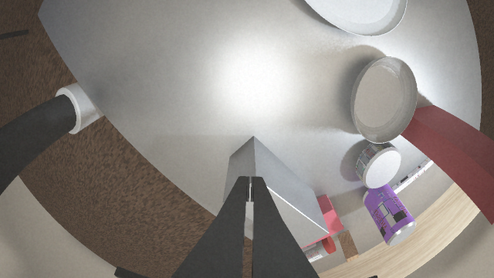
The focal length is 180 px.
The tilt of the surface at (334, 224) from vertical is 90 degrees.
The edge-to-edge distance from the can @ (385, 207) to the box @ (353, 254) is 9.6 centimeters.
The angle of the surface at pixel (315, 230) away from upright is 90 degrees.
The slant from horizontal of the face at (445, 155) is 90 degrees.
